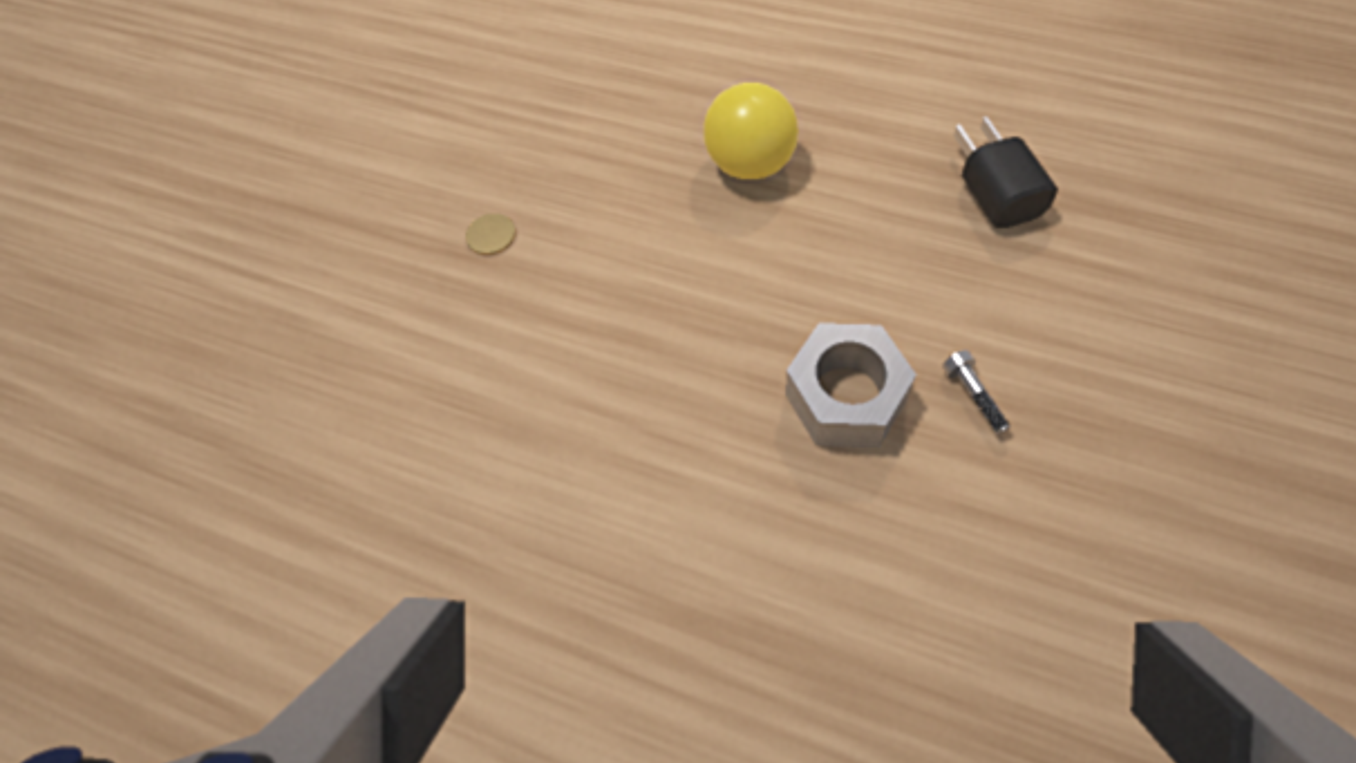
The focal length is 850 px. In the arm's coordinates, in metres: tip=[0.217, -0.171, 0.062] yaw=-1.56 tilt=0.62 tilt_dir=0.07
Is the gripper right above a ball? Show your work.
Ball: pixel (750, 130)
Spot straight below the gripper: (775, 752)
Error right in the picture ~ -0.010 m
Error up in the picture ~ 0.215 m
Picture right, in the arm's axes = (cos(yaw), sin(yaw)) = (cos(-1.56), sin(-1.56)) = (0.011, -1.000)
Picture up, in the arm's axes = (-sin(yaw), cos(yaw)) = (1.000, 0.011)
Move = error right * picture right + error up * picture up = -0.010 * (0.011, -1.000) + 0.215 * (1.000, 0.011) = (0.215, 0.012) m
Goal = tip + move = (0.217, -0.171) + (0.215, 0.012) = (0.432, -0.159) m
Length of the move = sqrt(0.215**2 + 0.012**2) = 0.215 m
Lined up (within 0.02 m)? 0.215 >= 0.02, so no
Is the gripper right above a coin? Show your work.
Coin: pixel (491, 233)
Spot straight below the gripper: (775, 752)
Error right in the picture ~ -0.118 m
Error up in the picture ~ 0.188 m
Picture right, in the arm's axes = (cos(yaw), sin(yaw)) = (cos(-1.56), sin(-1.56)) = (0.011, -1.000)
Picture up, in the arm's axes = (-sin(yaw), cos(yaw)) = (1.000, 0.011)
Move = error right * picture right + error up * picture up = -0.118 * (0.011, -1.000) + 0.188 * (1.000, 0.011) = (0.187, 0.120) m
Goal = tip + move = (0.217, -0.171) + (0.187, 0.120) = (0.404, -0.051) m
Length of the move = sqrt(0.187**2 + 0.120**2) = 0.222 m
Lined up (within 0.02 m)? 0.222 >= 0.02, so no
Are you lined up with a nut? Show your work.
Nut: pixel (860, 356)
Spot straight below the gripper: (775, 752)
Error right in the picture ~ 0.030 m
Error up in the picture ~ 0.127 m
Picture right, in the arm's axes = (cos(yaw), sin(yaw)) = (cos(-1.56), sin(-1.56)) = (0.011, -1.000)
Picture up, in the arm's axes = (-sin(yaw), cos(yaw)) = (1.000, 0.011)
Move = error right * picture right + error up * picture up = 0.030 * (0.011, -1.000) + 0.127 * (1.000, 0.011) = (0.127, -0.029) m
Goal = tip + move = (0.217, -0.171) + (0.127, -0.029) = (0.344, -0.200) m
Length of the move = sqrt(0.127**2 + (-0.029)**2) = 0.130 m
Lined up (within 0.02 m)? 0.130 >= 0.02, so no
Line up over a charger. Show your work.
Charger: pixel (1005, 177)
Spot straight below the gripper: (775, 752)
Error right in the picture ~ 0.090 m
Error up in the picture ~ 0.201 m
Picture right, in the arm's axes = (cos(yaw), sin(yaw)) = (cos(-1.56), sin(-1.56)) = (0.011, -1.000)
Picture up, in the arm's axes = (-sin(yaw), cos(yaw)) = (1.000, 0.011)
Move = error right * picture right + error up * picture up = 0.090 * (0.011, -1.000) + 0.201 * (1.000, 0.011) = (0.202, -0.088) m
Goal = tip + move = (0.217, -0.171) + (0.202, -0.088) = (0.419, -0.259) m
Length of the move = sqrt(0.202**2 + (-0.088)**2) = 0.220 m
Lined up to begin with (within 0.02 m)? 0.220 >= 0.02, so no
